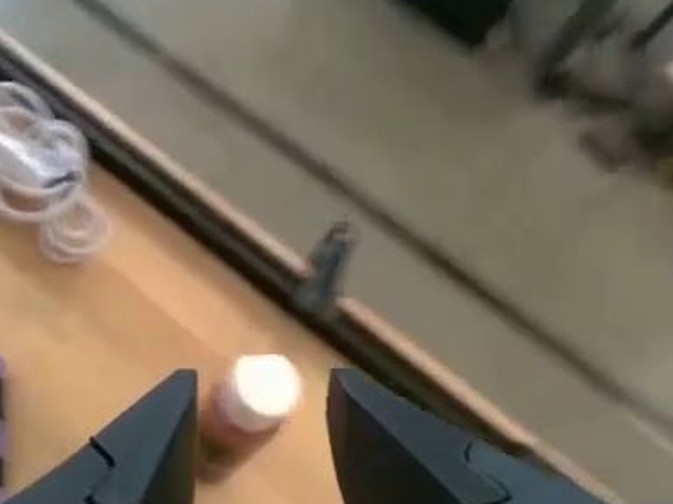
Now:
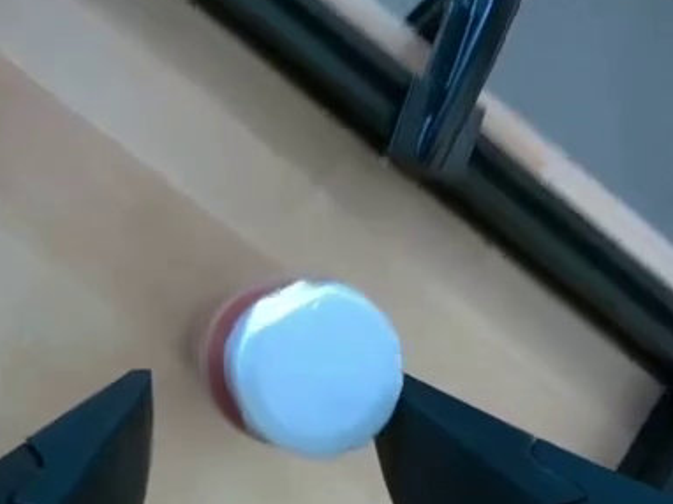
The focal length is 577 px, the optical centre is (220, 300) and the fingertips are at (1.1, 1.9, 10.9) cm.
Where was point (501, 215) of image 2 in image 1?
[351, 343]
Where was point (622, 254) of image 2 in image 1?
[417, 366]
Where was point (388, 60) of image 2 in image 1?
[293, 270]
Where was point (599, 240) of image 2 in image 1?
[404, 358]
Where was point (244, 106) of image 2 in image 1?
[219, 288]
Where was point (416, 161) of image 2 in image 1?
[306, 313]
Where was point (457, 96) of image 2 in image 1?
[325, 283]
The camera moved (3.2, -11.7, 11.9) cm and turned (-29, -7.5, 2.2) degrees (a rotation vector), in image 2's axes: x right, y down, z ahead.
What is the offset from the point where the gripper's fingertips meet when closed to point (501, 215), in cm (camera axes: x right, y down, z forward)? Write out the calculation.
Same point in image 1: (351, 343)
Lens distortion: small
Without the rotation = (351, 343) rotated by (29, 7.5, -2.2) degrees = (449, 21)
Disparity in y = 21 - 215 = -194 px
Pixels from centre = 21 - 300 = -279 px
Depth = (focal length * move down - pixels from centre * move ahead) / disparity = (577 * (-11.7) - (-279) * 11.9) / (-194) = (-6750.9 - (-3320.1)) / (-194) = -3430.8 / (-194) = 17.7 cm
Right of the camera = (x - centre x) * depth / focal length = (501 - 220) * 17.7 / 577 = 8.6 cm
Down from the camera = (y - centre y) * depth / focal length = (215 - 300) * 17.7 / 577 = -2.6 cm
Offset = (right, down, depth) - fingertips = (8.6, -2.6, 17.7) - (1.1, 1.9, 10.9) = (7.5, -4.5, 6.8) cm
Between the fingers? no
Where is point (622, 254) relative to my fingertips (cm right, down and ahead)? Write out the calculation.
Same point in image 1: (417, 366)
Lens distortion: small
Without the rotation = (417, 366) rotated by (29, 7.5, -2.2) degrees = (524, 45)
Disparity in y = 45 - 254 = -209 px
Pixels from centre = 45 - 300 = -255 px
Depth = (focal length * move down - pixels from centre * move ahead) / disparity = (577 * (-11.7) - (-255) * 11.9) / (-209) = (-6750.9 - (-3034.5)) / (-209) = -3716.4 / (-209) = 17.8 cm
Right of the camera: about 12.6 cm
Down from the camera: about -1.4 cm
Offset = (right, down, depth) - fingertips = (12.6, -1.4, 17.8) - (1.1, 1.9, 10.9) = (11.5, -3.3, 6.9) cm
Between the fingers? no
